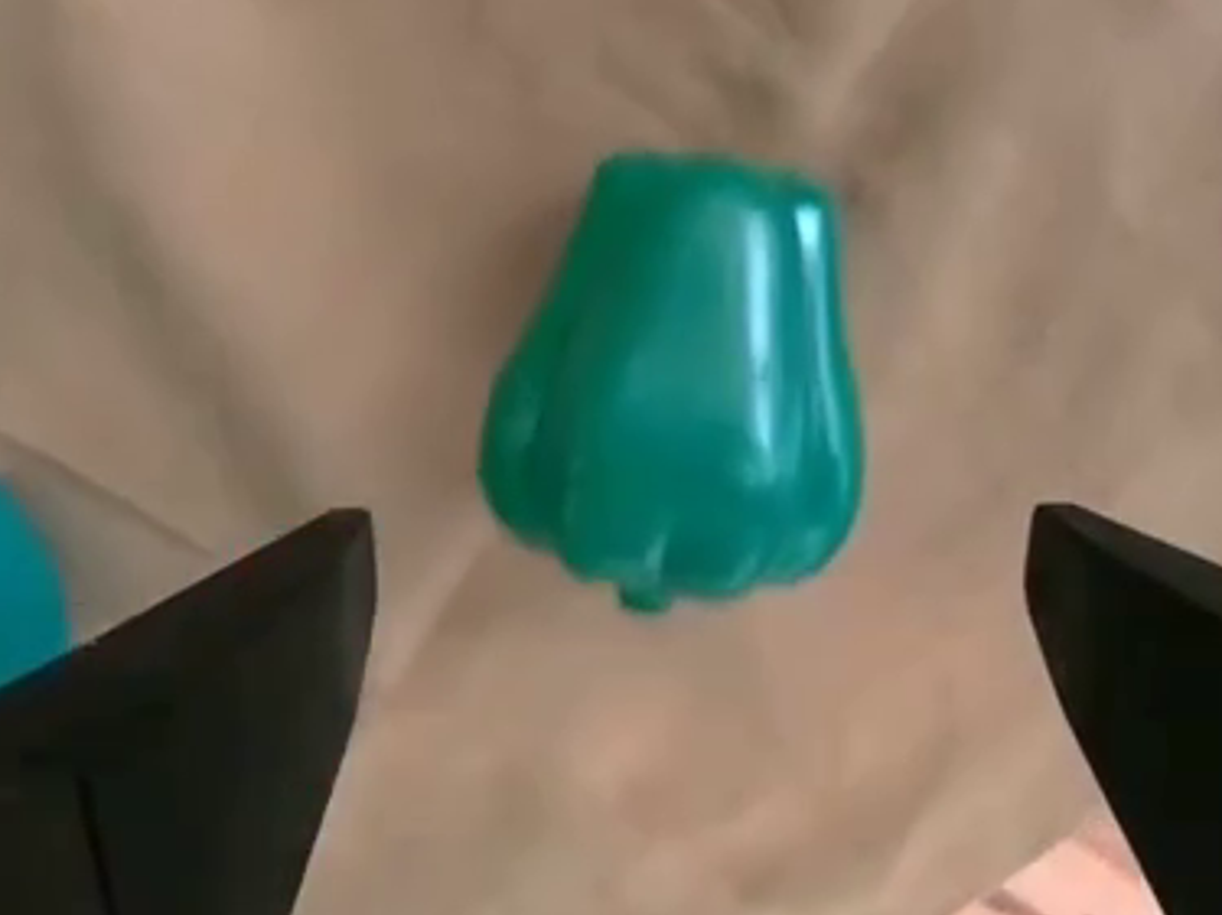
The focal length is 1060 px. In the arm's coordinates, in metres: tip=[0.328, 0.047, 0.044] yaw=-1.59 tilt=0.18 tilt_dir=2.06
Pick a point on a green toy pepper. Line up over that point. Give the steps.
Green toy pepper: at (676, 385)
Going straight down, the gripper lands at: (718, 501)
Error right in the picture ≈ -0.005 m
Error up in the picture ≈ 0.012 m
Picture right, in the arm's axes = (cos(yaw), sin(yaw)) = (cos(-1.59), sin(-1.59)) = (-0.019, -1.000)
Picture up, in the arm's axes = (-sin(yaw), cos(yaw)) = (1.000, -0.019)
Move = error right × picture right + error up × picture up = -0.005 × (-0.019, -1.000) + 0.012 × (1.000, -0.019) = (0.012, 0.005) m
Goal = tip + move = (0.328, 0.047) + (0.012, 0.005) = (0.340, 0.052) m
Distance to move = √(0.012² + 0.005²) = 0.013 m
Lined up to begin with (within 0.02 m)? 0.013 < 0.02, so yes
